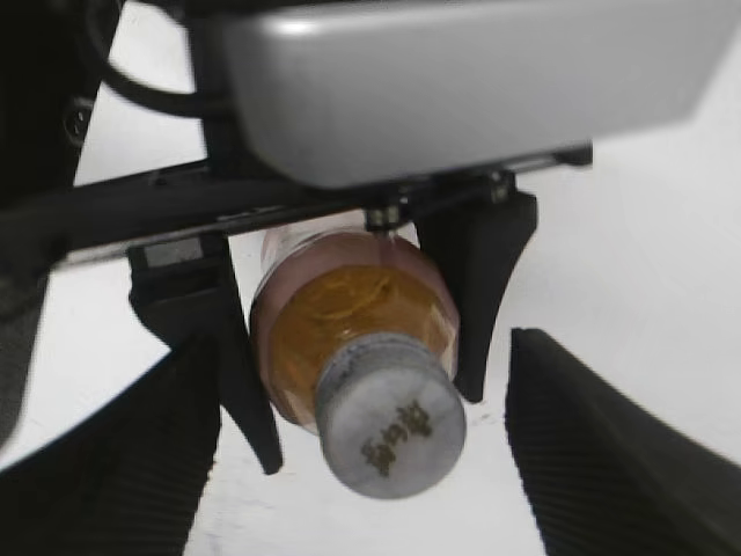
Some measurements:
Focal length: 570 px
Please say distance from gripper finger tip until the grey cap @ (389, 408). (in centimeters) 1.4
